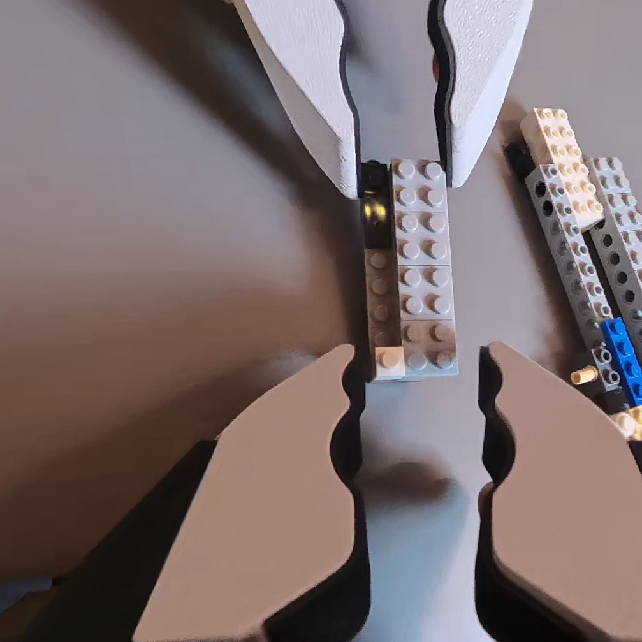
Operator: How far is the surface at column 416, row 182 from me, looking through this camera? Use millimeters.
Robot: It's roughly 154 millimeters from the lens.
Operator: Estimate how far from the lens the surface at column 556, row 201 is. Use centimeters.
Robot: The camera is 18.5 centimeters from the surface at column 556, row 201.
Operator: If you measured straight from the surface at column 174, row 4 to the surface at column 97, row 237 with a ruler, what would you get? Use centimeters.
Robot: Straight line: 8.5 centimeters.
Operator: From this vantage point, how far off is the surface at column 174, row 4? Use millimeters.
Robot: 188 millimeters.
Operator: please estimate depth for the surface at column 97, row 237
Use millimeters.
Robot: It's 155 millimeters away.
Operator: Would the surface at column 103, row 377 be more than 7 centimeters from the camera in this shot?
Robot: yes
